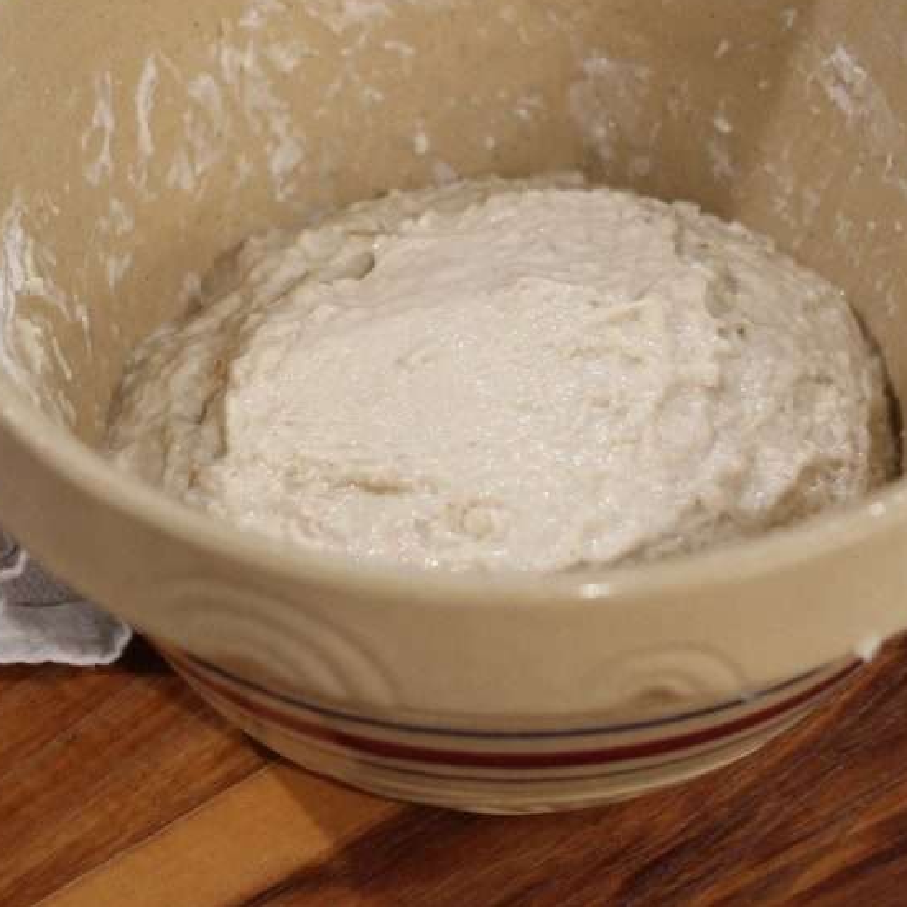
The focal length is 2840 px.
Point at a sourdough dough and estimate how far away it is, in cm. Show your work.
Pixel: (507, 381)
Edges: (122, 387), (878, 381)
Apparent size = √((878 − 122)² + (387 − 381)²) = 756 px
Real size ≈ 16.3 cm
Distance = focal length × real size ÷ apparent size = 2840 × 16.3 ÷ 756 = 61.2 cm
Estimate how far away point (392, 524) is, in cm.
58.3
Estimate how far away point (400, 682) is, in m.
0.496
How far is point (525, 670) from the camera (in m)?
0.492
